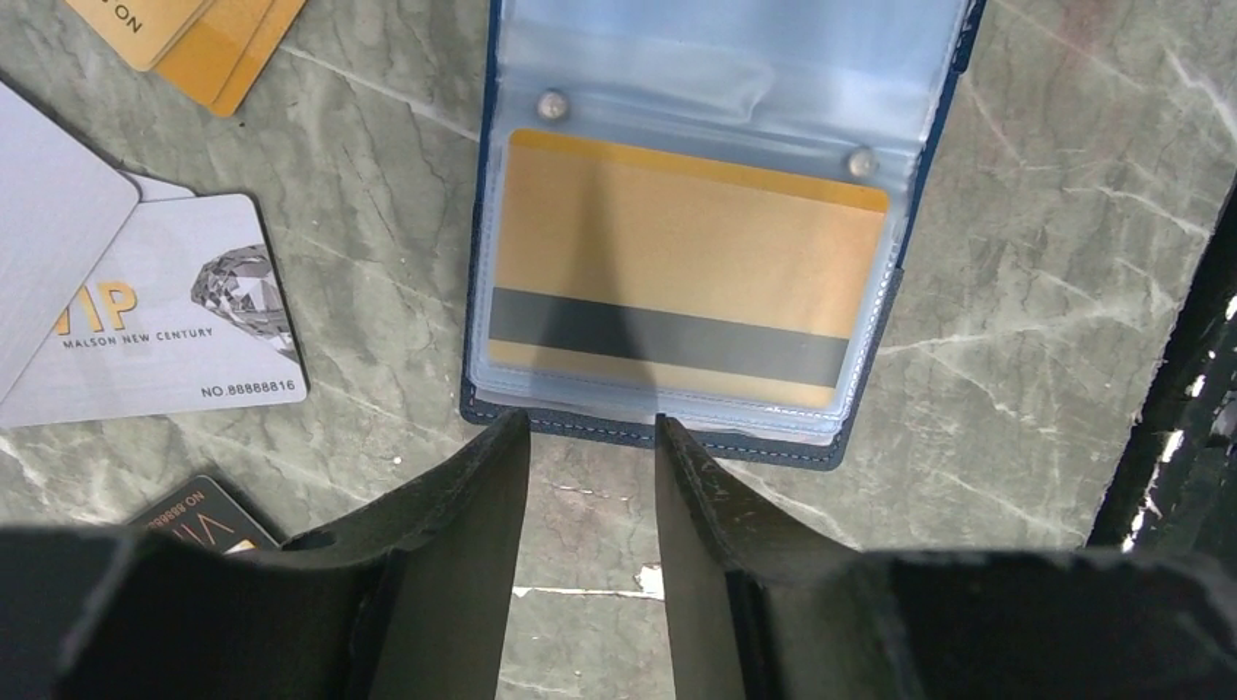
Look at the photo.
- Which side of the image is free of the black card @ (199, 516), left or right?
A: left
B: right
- B
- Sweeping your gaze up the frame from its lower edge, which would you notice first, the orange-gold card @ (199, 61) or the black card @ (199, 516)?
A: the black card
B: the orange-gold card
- A
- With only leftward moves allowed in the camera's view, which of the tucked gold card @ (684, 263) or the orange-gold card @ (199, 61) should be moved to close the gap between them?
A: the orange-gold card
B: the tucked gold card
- B
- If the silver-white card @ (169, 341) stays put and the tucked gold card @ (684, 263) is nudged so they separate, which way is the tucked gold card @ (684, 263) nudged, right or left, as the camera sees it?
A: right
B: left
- A
